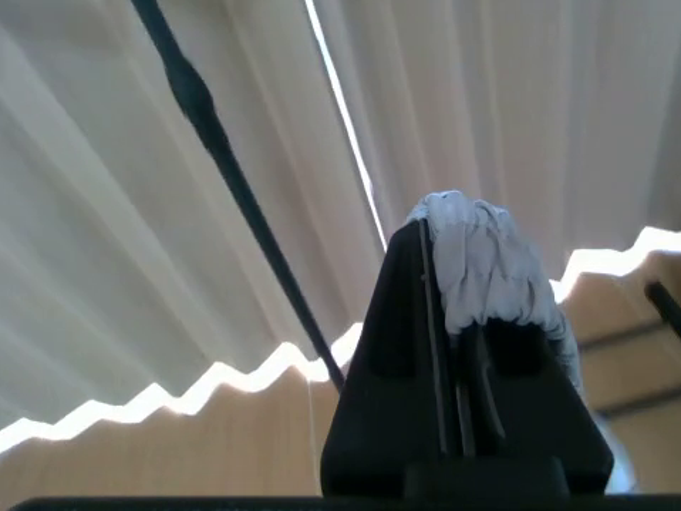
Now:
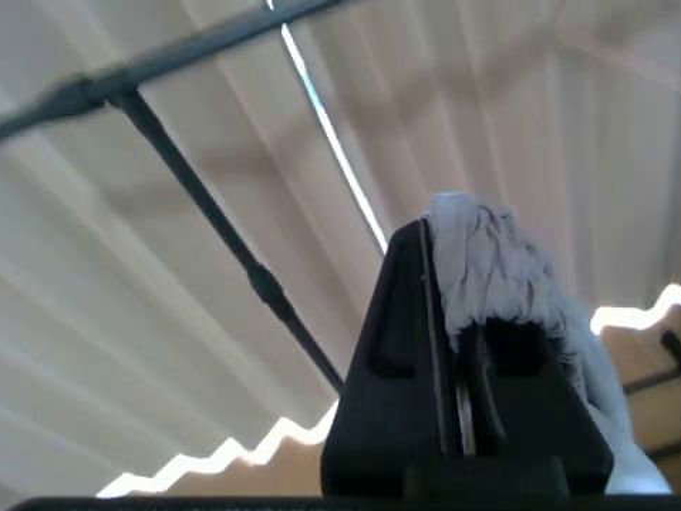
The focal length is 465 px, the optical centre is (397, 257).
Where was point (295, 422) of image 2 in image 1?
[232, 365]
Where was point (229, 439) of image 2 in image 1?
[153, 384]
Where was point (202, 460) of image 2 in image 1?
[118, 407]
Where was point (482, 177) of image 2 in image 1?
[469, 61]
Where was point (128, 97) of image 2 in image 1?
out of view
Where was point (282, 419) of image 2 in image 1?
[217, 362]
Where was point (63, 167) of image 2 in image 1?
out of view
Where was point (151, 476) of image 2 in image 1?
[53, 422]
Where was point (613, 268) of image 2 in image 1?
[600, 204]
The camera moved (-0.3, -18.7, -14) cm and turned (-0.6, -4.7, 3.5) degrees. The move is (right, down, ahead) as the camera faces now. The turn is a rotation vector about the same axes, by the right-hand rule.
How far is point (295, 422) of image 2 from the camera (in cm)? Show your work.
Same point in image 1: (232, 365)
Lens distortion: small
Corrected for the turn = (232, 365) rotated by (0.6, 4.7, -3.5) degrees = (281, 366)
Disparity in y = 366 − 422 = -56 px
Pixels from centre = 366 − 257 = 109 px
Depth = (focal length × move down − pixels from centre × move ahead) / disparity = (465 × (-18.7) − 109 × (-14)) / (-56) = (-8695.5 − (-1526)) / (-56) = -7169.5 / (-56) = 128.0 cm
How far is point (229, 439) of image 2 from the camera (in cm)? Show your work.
Same point in image 1: (153, 384)
Lens distortion: small
Corrected for the turn = (153, 384) rotated by (0.6, 4.7, -3.5) degrees = (208, 387)
Disparity in y = 387 − 439 = -52 px
Pixels from centre = 387 − 257 = 130 px
Depth = (focal length × move down − pixels from centre × move ahead) / disparity = (465 × (-18.7) − 130 × (-14)) / (-52) = (-8695.5 − (-1820)) / (-52) = -6875.5 / (-52) = 132.2 cm
